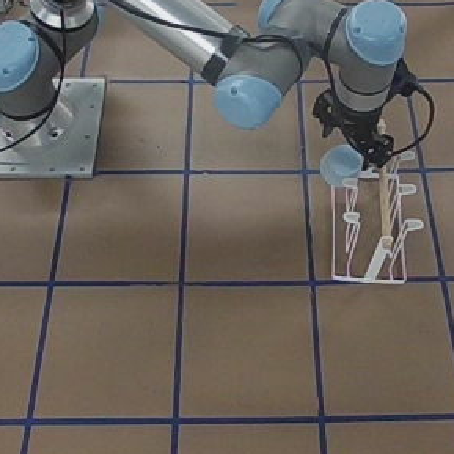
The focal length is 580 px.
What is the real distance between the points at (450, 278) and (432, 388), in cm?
20.5
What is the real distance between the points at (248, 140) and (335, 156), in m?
0.261
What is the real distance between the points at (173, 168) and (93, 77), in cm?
30.2
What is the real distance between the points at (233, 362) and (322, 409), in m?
0.167
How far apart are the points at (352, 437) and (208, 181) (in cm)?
54.2
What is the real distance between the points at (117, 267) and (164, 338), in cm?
16.7
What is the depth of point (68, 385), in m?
0.974
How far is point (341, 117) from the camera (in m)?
0.872
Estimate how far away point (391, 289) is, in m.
1.053
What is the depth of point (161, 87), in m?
1.293
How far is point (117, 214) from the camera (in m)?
1.134
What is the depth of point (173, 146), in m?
1.214
